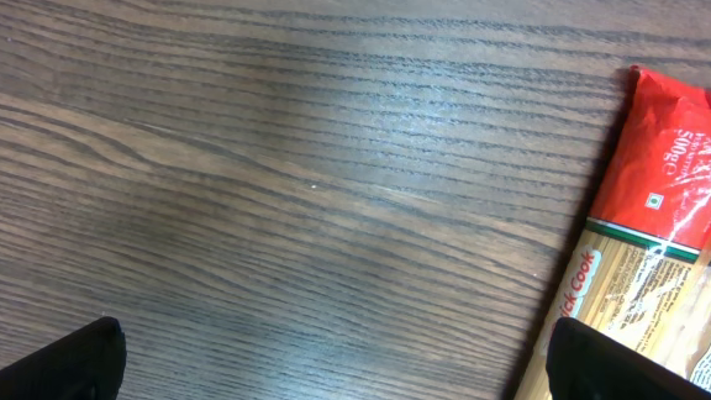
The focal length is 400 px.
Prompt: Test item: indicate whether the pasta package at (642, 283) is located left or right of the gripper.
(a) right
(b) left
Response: (a) right

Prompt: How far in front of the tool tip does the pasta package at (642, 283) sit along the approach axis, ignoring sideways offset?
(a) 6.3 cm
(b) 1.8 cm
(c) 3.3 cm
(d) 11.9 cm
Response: (a) 6.3 cm

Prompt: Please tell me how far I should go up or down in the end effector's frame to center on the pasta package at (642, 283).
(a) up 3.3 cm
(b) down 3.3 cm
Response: (b) down 3.3 cm

